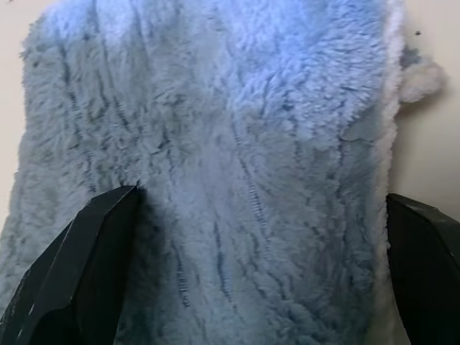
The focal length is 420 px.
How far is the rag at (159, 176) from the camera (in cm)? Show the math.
Real span ~ 11.2 cm
Edge pixels: (19, 153), (385, 213)
Apparent span = sqrt((385 - 19)**2 + (213 - 153)**2) = 371 px
Depth = focal length * real span / apparent span = 420 * 11.2 / 371 = 12.7 cm
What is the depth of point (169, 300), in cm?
11.4
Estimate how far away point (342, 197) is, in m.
0.112
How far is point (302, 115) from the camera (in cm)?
11.3
